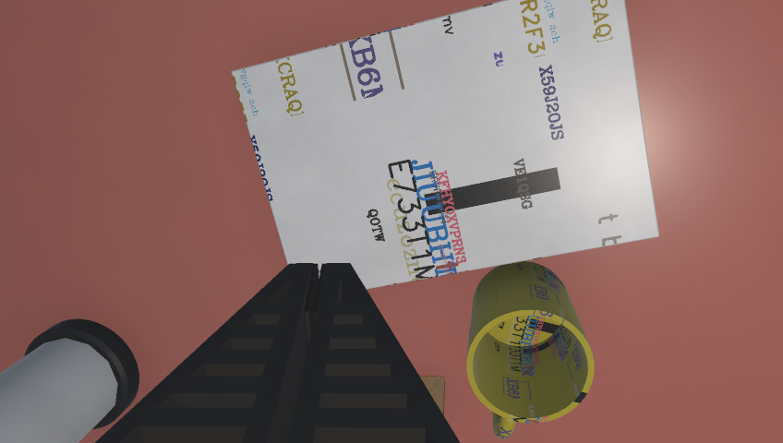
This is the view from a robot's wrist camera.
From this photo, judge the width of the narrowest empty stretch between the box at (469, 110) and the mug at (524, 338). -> Approx. 0.5 in
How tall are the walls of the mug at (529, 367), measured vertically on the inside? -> Approx. 3.5 in
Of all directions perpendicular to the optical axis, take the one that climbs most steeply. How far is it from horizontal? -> Approx. 17 degrees
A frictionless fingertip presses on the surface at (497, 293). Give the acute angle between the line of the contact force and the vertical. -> Approx. 89 degrees
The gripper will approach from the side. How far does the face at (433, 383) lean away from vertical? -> Approx. 38 degrees
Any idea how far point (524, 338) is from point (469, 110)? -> Approx. 6.9 in
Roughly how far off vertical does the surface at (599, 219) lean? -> Approx. 90 degrees
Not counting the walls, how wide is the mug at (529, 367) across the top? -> Approx. 2.6 in
